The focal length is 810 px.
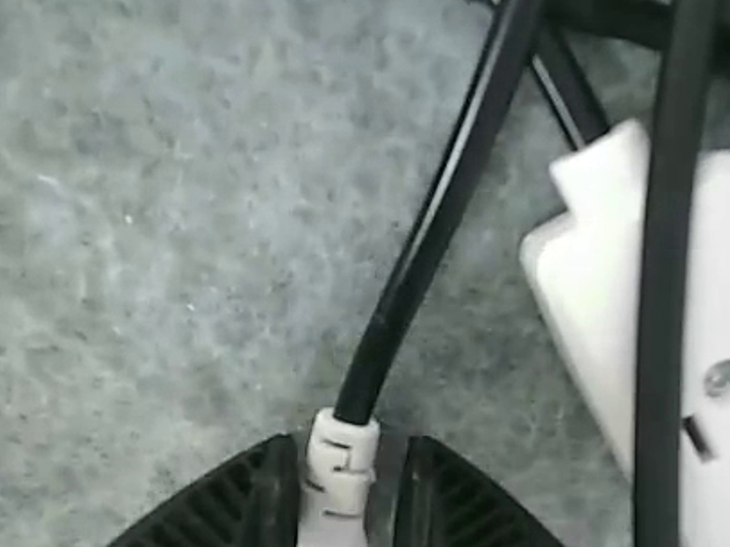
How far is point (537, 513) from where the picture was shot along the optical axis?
0.125 m

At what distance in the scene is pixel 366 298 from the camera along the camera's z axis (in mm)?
117

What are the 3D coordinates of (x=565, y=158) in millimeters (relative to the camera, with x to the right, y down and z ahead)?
(25, -14, 101)

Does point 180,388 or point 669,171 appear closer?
point 669,171

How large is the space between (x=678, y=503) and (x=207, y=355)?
6.7 centimetres

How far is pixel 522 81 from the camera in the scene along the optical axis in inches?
4.32

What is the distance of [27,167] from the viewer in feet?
0.371

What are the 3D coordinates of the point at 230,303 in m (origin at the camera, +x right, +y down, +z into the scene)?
(-0.020, 0.004, 0.118)

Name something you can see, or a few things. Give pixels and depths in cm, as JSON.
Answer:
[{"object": "white outlet socket", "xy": [725, 379], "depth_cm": 10.0}]

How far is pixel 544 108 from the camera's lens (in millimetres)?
111

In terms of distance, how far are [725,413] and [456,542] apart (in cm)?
3.7

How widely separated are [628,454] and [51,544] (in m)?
0.090

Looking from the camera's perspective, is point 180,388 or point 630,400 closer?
point 630,400

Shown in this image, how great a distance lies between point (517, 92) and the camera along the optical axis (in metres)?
0.110

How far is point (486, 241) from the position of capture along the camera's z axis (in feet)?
0.378

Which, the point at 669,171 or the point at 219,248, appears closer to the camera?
the point at 669,171

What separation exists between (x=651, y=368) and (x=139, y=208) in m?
0.071

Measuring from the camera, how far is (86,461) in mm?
124
